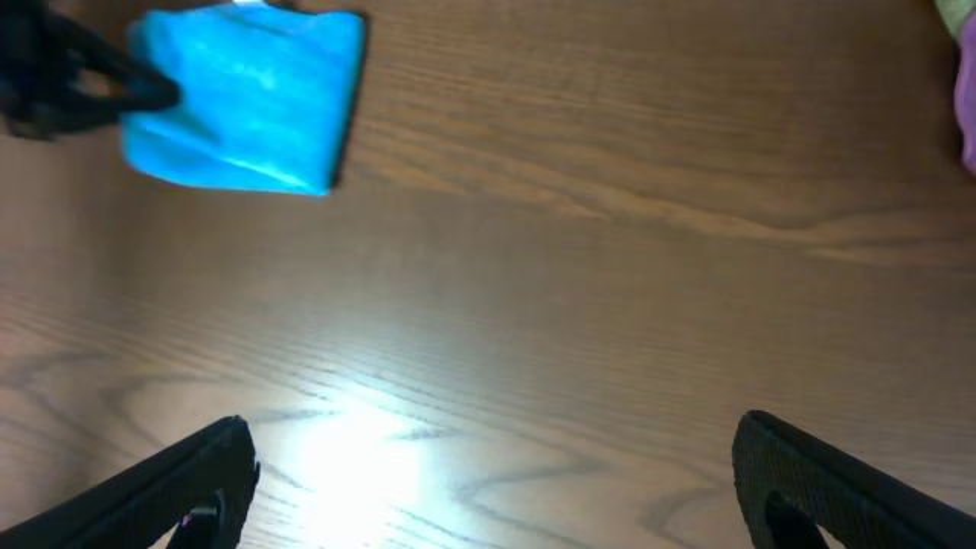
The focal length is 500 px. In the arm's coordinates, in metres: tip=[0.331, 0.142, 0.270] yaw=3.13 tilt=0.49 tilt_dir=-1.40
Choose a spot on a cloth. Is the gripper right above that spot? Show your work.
Cloth: pixel (260, 60)
Where the gripper would land: (522, 339)
Offset right in the image: about -0.197 m
Offset up in the image: about 0.213 m
Image right, in the arm's axes = (cos(yaw), sin(yaw)) = (cos(3.13), sin(3.13)) = (-1.000, 0.012)
Image up, in the arm's axes = (-sin(yaw), cos(yaw)) = (-0.012, -1.000)
Move = offset right * image right + offset up * image up = -0.197 * (-1.000, 0.012) + 0.213 * (-0.012, -1.000) = (0.194, -0.215) m
Goal = tip + move = (0.331, 0.142) + (0.194, -0.215) = (0.525, -0.073) m
Length of the move = sqrt(0.194^2 + (-0.215)^2) = 0.290 m
Lined up (within 0.02 m)? 0.290 >= 0.02, so no
